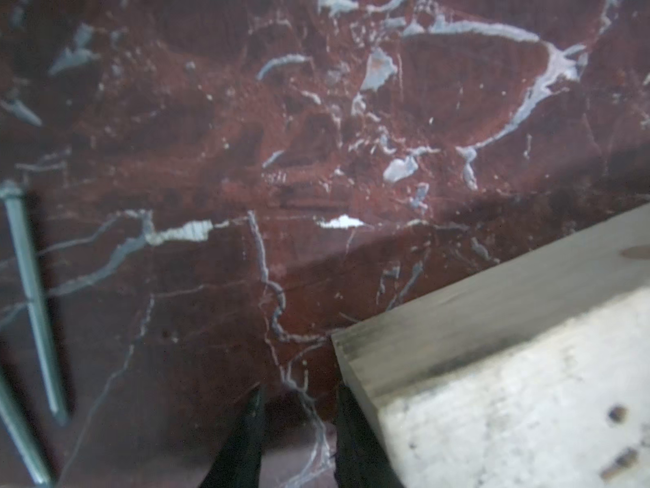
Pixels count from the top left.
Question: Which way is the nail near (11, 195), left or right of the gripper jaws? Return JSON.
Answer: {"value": "left"}

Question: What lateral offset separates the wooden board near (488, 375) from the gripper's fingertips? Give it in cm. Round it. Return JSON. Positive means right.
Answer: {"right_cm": 4}

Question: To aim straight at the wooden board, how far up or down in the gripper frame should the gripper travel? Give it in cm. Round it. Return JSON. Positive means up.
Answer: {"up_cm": 3}

